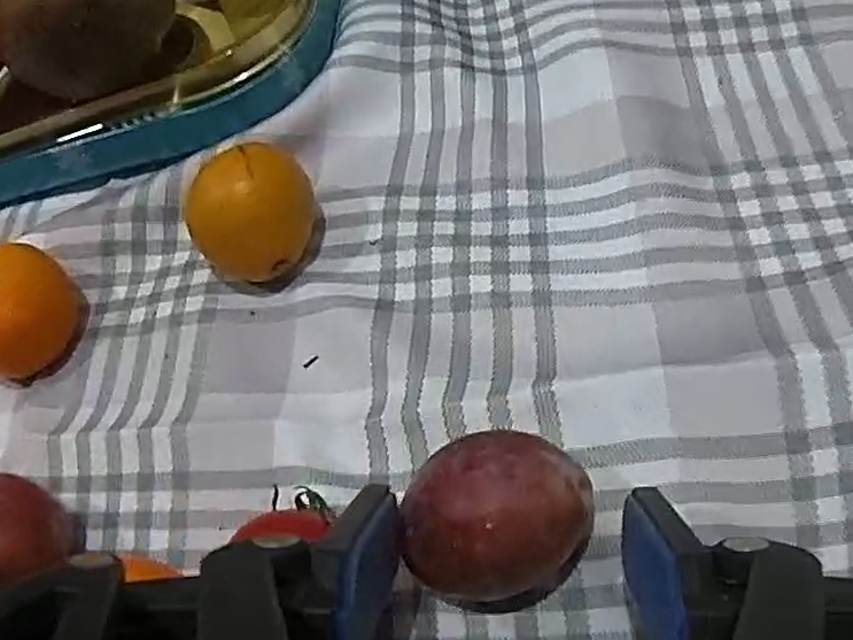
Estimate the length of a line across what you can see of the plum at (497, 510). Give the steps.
True span ≈ 3.0 cm
Opposite edges: (497, 430), (497, 602)
Span in the image = 602 − 430 = 172 px
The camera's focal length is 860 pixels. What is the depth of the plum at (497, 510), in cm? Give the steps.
Depth = focal length × true span / span in the image = 860 × 3.0 / 172 = 15.0 cm
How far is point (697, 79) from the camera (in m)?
0.27
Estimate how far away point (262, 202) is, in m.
0.23
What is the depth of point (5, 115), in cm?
27.7
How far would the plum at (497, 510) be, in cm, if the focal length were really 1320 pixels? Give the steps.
Depth = focal length × true span / span in the image = 1320 × 3.0 / 172 = 23.0 cm
